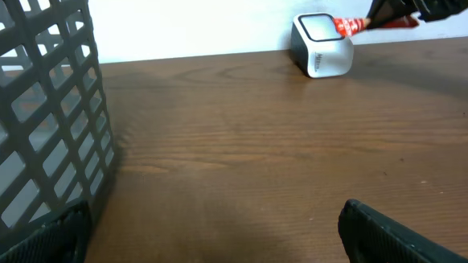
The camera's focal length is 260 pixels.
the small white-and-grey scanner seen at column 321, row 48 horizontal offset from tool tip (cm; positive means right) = 18.8
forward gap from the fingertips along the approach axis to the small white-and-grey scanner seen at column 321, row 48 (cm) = 39.3
